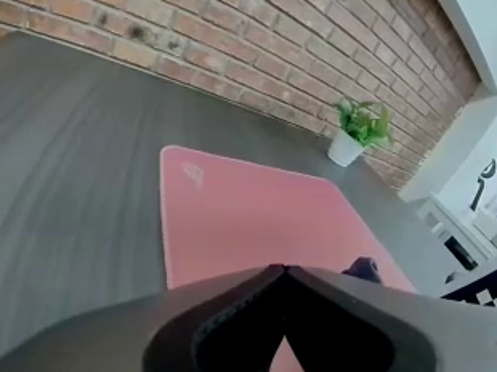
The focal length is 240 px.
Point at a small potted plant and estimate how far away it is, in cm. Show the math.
Position in the image: (364, 121)
Endpoints: (337, 132), (388, 136)
Size in the image = √((388 − 337)² + (136 − 132)²) = 51 px
Actual size ≈ 15.7 cm
Distance from the camera = focal length × actual size ÷ size in the image = 240 × 15.7 ÷ 51 = 73.9 cm
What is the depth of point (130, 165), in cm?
28.8
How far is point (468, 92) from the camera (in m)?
1.165
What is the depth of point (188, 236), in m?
0.251
